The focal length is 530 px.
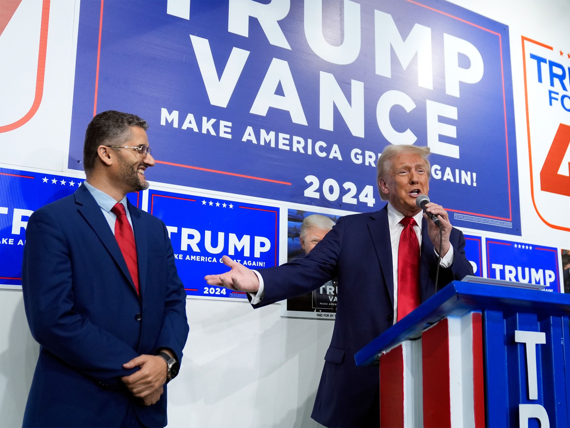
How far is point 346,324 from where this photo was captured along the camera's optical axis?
84.2 inches

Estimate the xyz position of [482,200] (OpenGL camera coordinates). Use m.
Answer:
(1.35, 0.09, -3.59)

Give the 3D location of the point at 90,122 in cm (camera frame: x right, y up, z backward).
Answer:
(-79, 37, -215)

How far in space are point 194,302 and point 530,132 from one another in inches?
114

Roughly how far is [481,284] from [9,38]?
222cm

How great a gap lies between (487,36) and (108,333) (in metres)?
3.54

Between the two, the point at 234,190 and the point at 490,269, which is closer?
the point at 234,190

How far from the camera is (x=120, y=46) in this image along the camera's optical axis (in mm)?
2573

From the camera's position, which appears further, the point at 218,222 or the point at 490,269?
the point at 490,269

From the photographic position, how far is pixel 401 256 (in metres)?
2.21

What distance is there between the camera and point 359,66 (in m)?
3.32

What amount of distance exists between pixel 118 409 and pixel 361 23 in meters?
2.71

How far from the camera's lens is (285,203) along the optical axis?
286cm

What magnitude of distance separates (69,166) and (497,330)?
1.89 m

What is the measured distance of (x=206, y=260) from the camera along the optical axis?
260 centimetres

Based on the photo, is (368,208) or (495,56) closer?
(368,208)

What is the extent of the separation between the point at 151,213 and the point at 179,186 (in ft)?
0.65

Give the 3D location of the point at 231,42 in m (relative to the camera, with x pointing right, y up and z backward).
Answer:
(-0.29, 0.93, -2.89)

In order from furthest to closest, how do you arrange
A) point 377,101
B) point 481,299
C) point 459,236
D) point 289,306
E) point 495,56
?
point 495,56 → point 377,101 → point 289,306 → point 459,236 → point 481,299

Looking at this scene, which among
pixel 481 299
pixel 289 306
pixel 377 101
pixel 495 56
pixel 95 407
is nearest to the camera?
pixel 481 299

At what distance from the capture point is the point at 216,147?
2730mm

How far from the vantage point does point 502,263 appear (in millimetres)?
3553

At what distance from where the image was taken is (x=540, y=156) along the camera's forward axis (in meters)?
3.98
